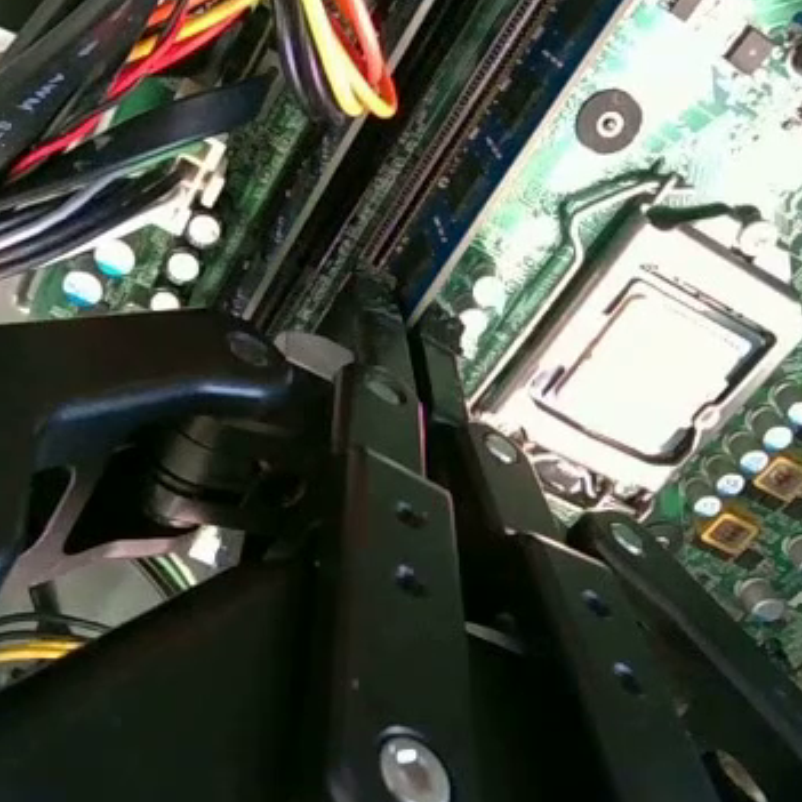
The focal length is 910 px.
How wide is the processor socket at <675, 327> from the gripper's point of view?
54 millimetres
